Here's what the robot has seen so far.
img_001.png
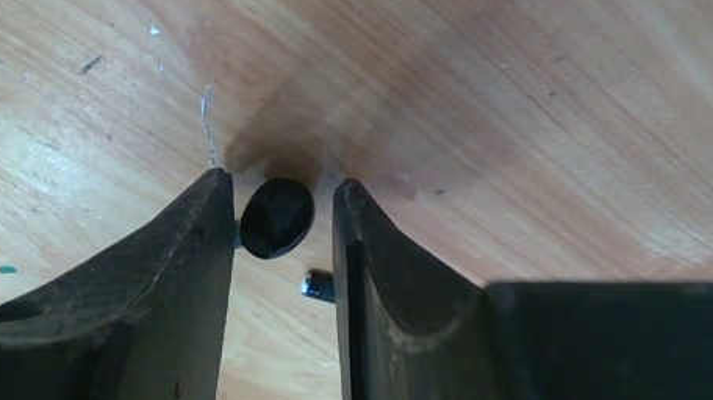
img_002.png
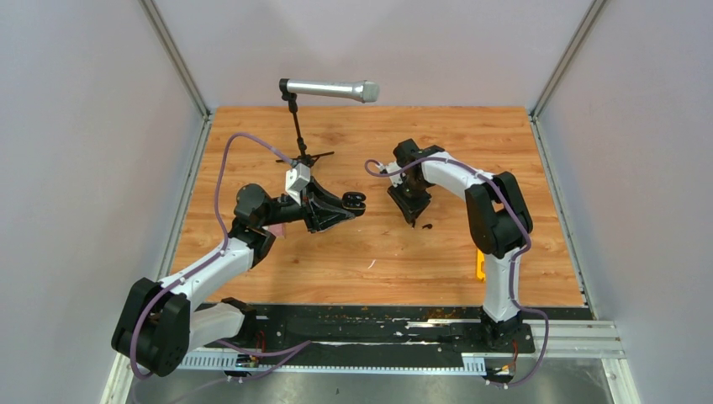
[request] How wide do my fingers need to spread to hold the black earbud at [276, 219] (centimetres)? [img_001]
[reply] Somewhere near 2.0 cm.
